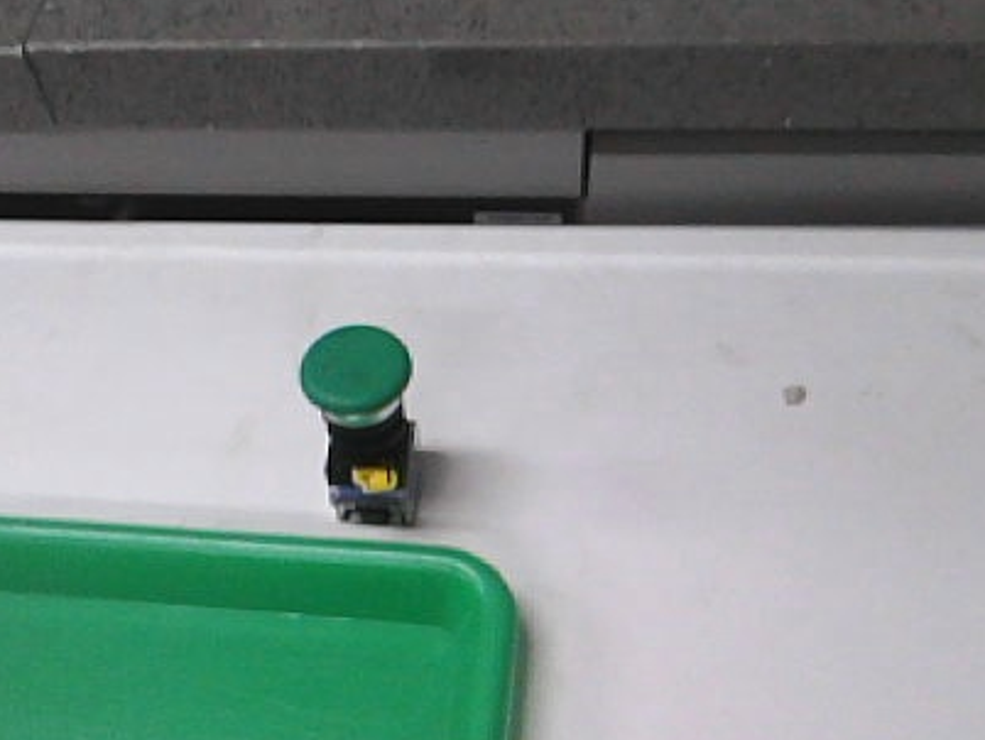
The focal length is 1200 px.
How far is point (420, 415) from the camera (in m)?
0.486
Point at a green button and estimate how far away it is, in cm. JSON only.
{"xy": [358, 366], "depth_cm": 40.3}
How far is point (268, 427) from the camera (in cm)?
49.2
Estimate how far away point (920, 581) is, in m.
0.423
